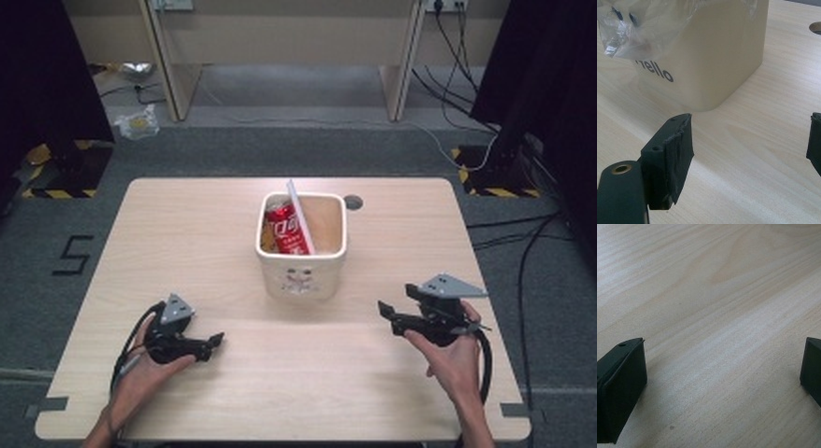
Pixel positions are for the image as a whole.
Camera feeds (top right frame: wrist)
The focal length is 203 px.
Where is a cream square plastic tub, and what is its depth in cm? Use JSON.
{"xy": [712, 56], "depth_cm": 19.4}
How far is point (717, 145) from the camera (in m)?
0.21
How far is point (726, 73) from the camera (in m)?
0.22
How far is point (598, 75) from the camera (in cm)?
30.5
